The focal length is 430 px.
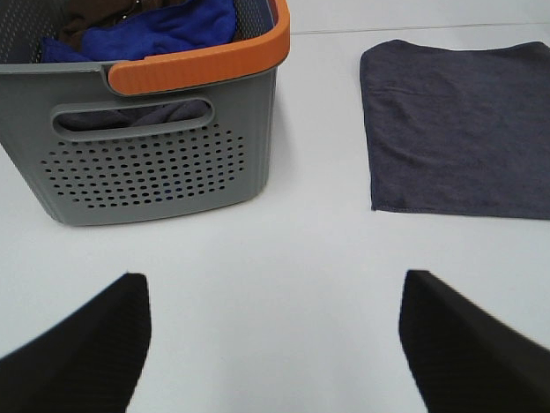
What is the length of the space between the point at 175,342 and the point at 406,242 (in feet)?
0.79

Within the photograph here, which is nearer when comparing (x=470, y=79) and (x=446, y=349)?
(x=446, y=349)

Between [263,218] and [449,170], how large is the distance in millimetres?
229

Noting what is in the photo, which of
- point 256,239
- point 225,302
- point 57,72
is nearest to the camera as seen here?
point 57,72

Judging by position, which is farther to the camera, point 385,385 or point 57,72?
point 385,385

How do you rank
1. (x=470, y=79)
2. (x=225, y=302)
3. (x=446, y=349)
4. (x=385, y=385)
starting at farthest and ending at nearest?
(x=470, y=79), (x=225, y=302), (x=385, y=385), (x=446, y=349)

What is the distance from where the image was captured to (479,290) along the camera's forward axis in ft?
1.34

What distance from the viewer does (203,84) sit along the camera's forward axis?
0.32 m

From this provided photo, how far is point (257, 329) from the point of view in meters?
0.38

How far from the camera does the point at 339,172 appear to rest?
502mm

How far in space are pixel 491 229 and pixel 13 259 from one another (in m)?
0.47

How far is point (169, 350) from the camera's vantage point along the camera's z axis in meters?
0.37

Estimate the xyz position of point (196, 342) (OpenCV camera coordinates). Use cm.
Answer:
(-6.5, 11.4, 37.1)

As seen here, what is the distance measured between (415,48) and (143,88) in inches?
20.08

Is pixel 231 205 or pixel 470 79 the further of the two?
pixel 470 79

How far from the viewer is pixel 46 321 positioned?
0.38 m

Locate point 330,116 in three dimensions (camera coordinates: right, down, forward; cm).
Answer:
(7.3, -11.8, 56.8)

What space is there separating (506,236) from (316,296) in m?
0.21

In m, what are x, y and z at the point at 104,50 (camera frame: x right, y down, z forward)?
(-0.207, -0.189, 0.525)

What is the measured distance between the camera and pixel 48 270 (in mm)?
411

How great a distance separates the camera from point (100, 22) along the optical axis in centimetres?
56.7

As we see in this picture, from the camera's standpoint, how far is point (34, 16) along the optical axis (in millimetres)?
508

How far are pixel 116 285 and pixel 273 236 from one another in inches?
13.25
